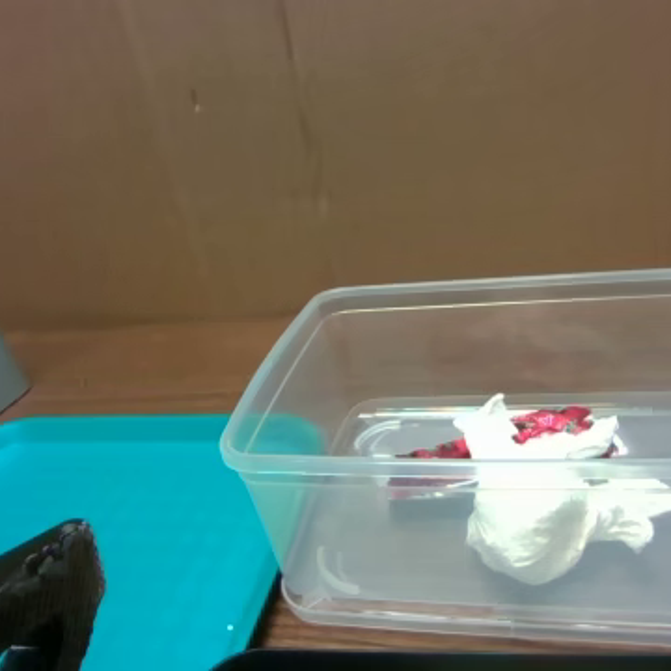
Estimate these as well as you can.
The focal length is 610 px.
Input: Given the gripper's current pointing direction, how far ahead of the fingertips is the white tissue seen at (543, 513)? A rough figure will do.
Output: 148mm or so.
Input: Where does the white tissue seen at (543, 513) sit laterally compared with the fingertips? A rough figure will do.
Output: I'd say 71mm right.
